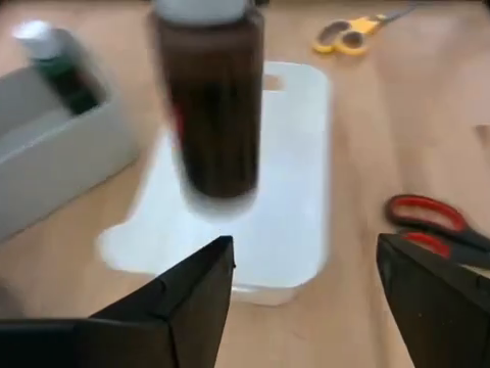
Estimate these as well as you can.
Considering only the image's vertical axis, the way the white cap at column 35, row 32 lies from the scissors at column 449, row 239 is up.
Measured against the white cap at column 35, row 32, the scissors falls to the right in the image.
